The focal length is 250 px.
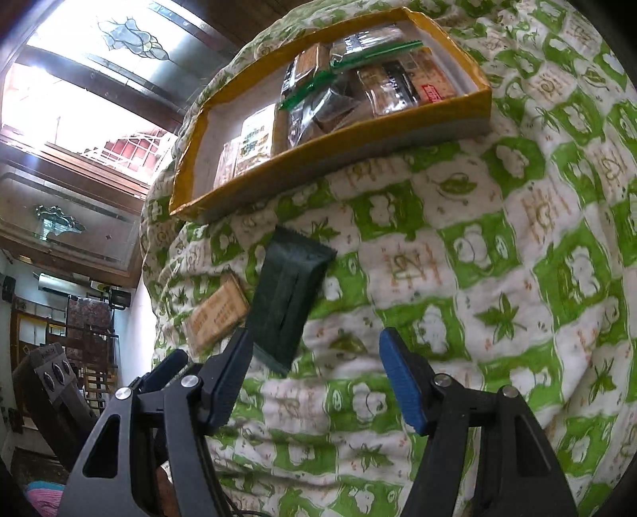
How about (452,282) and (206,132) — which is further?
(206,132)

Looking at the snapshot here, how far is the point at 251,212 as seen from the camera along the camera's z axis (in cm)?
20.3

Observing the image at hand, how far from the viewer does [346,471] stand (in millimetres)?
113

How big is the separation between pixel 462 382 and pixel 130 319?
8.277 feet

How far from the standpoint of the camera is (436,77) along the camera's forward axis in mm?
121

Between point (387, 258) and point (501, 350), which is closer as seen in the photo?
point (501, 350)

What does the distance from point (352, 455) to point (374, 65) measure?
28.7cm

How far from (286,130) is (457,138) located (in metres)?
0.146

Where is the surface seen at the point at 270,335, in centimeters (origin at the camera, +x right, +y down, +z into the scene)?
(-3.2, 4.7, 16.4)

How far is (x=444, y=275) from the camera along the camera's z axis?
0.120m

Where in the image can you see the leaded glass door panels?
[131,38]

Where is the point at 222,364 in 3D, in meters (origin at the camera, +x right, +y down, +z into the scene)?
(-0.037, 0.038, 0.085)

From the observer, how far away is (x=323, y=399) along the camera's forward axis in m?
0.132

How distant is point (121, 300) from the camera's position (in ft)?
5.950

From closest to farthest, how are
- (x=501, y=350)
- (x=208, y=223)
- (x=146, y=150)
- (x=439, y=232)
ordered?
(x=501, y=350) < (x=439, y=232) < (x=208, y=223) < (x=146, y=150)

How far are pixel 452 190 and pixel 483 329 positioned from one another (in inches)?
3.18

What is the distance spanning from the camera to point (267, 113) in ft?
0.669

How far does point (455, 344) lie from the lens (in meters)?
0.108
